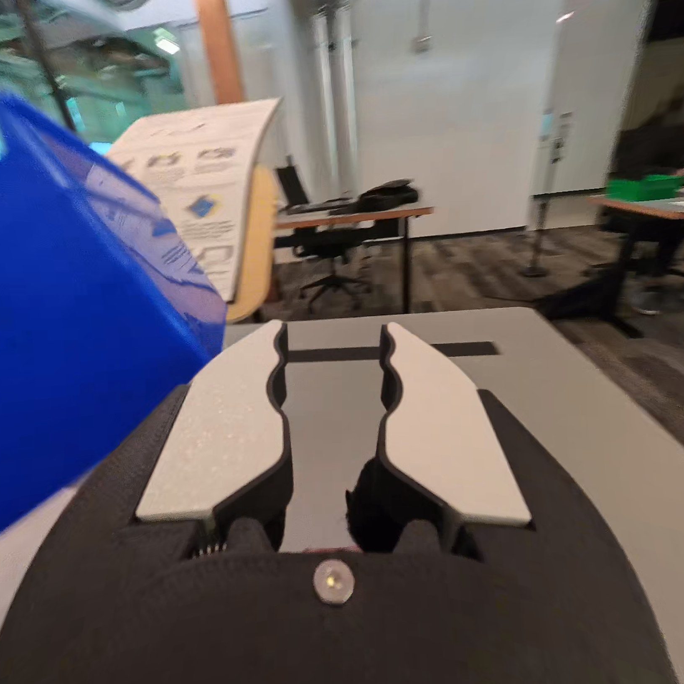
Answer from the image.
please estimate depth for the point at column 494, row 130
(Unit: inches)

Somewhere near 157 inches.

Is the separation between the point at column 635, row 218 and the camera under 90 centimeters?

no

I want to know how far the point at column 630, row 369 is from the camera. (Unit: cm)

Depth: 173 centimeters.

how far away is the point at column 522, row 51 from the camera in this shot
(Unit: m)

Maybe 3.66 meters.

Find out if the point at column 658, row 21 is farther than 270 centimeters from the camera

yes

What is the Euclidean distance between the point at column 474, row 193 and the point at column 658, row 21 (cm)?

Somewhere around 322 centimeters.

